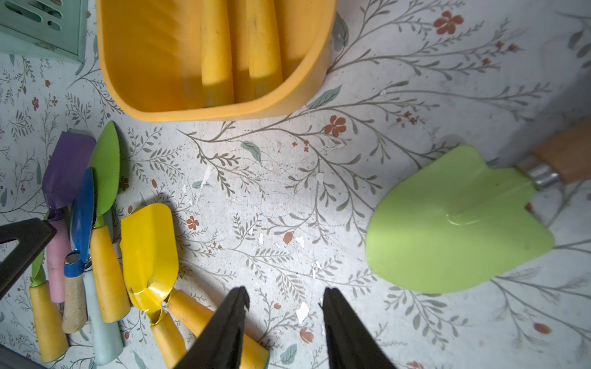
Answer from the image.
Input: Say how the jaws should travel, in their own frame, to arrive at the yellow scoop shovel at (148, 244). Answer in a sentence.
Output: Move the gripper 134 mm to the left, 52 mm down and 90 mm forward.
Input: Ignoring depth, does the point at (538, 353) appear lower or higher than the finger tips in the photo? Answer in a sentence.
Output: In the photo, the point at (538, 353) appears lower than the finger tips.
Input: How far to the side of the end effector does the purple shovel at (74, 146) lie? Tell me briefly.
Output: Roughly 264 mm to the left.
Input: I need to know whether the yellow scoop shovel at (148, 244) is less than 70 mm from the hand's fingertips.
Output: no
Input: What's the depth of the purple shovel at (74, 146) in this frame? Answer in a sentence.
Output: That's 256 mm.
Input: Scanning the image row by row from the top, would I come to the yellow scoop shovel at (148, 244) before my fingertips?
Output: Yes.
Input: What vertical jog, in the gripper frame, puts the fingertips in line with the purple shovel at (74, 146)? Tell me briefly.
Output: Should be 9 mm up.
